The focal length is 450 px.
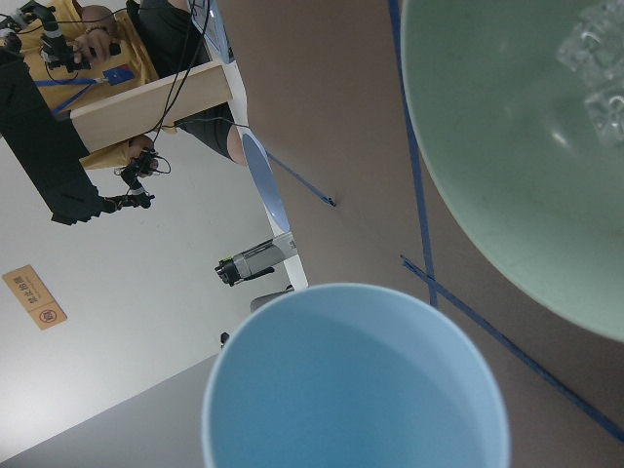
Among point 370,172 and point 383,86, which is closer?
point 383,86

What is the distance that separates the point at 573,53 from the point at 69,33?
4.846 feet

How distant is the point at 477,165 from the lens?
0.18 metres

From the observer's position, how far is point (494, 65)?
0.17 metres

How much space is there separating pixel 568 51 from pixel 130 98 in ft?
3.68

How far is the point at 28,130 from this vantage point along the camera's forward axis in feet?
3.43

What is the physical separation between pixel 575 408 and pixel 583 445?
29 mm

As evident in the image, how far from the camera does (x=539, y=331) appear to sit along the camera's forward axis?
0.874 ft

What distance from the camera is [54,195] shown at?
1.13 meters

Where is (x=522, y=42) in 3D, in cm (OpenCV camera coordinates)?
(7.8, -7.3, 16.9)

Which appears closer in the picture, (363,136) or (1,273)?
(363,136)

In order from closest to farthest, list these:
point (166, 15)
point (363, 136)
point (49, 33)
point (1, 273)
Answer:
1. point (363, 136)
2. point (49, 33)
3. point (166, 15)
4. point (1, 273)

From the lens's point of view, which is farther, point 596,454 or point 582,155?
point 596,454

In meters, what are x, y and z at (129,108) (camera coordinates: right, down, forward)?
(-0.454, -0.317, 1.122)

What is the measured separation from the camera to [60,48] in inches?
43.33

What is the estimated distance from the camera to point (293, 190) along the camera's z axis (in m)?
0.64

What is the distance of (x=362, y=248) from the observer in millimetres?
484

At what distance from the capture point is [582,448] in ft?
0.91

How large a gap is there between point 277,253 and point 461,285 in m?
0.89

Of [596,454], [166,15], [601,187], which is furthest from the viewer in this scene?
[166,15]

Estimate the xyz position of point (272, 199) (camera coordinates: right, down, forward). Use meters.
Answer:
(-0.080, -0.074, 0.900)

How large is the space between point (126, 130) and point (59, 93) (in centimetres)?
46.5

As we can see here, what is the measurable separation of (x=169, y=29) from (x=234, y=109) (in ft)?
1.07
